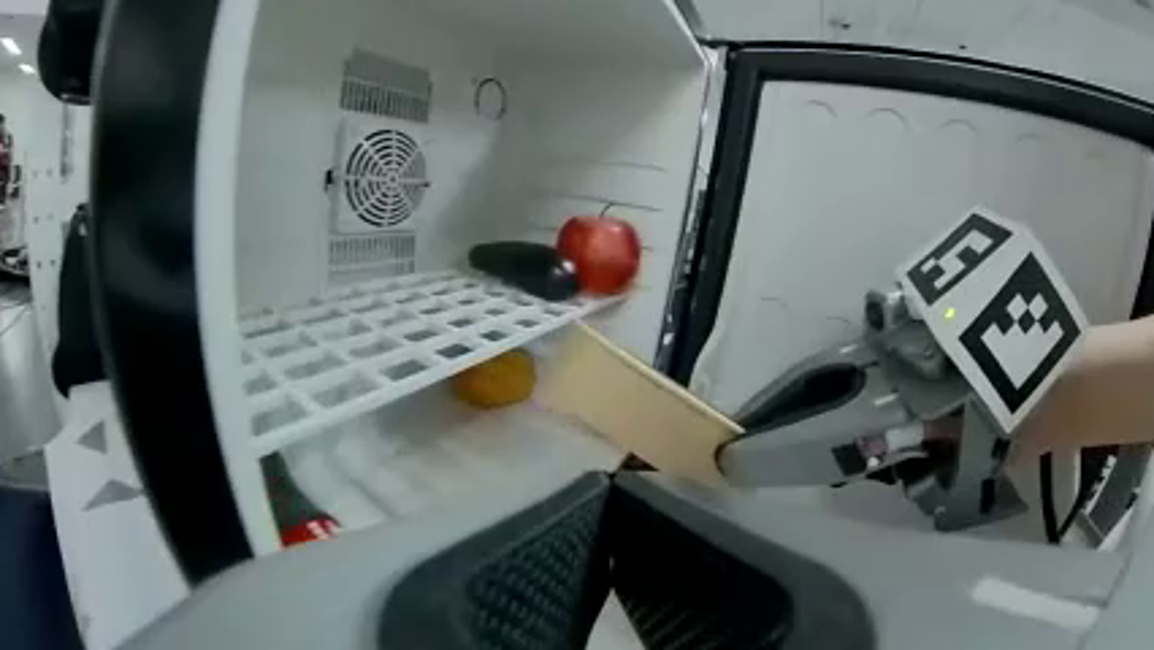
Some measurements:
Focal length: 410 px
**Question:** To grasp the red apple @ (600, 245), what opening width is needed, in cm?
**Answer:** 6.8 cm

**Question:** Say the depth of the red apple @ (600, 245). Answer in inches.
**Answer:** 13.8 in

